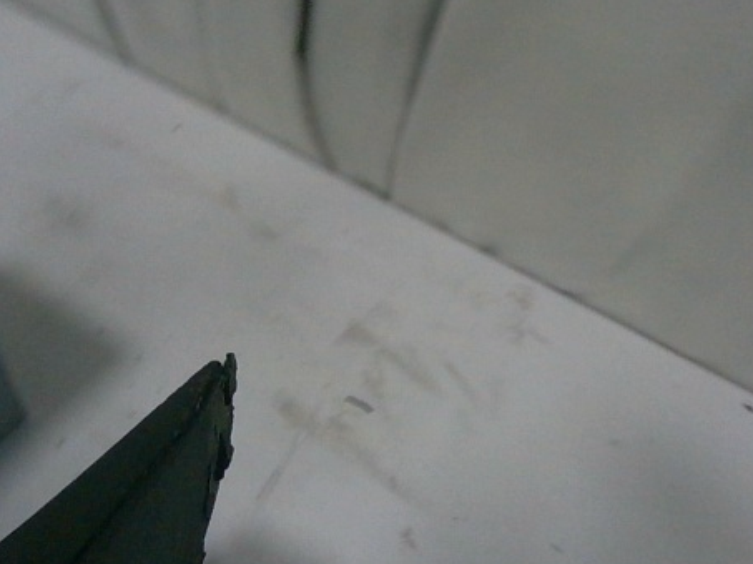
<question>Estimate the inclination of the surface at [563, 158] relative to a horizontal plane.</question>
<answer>Approximately 79°.</answer>
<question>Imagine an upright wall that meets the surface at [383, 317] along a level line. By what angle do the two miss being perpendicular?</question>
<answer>Approximately 0°.</answer>
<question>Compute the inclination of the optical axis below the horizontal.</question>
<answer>Approximately 50°.</answer>
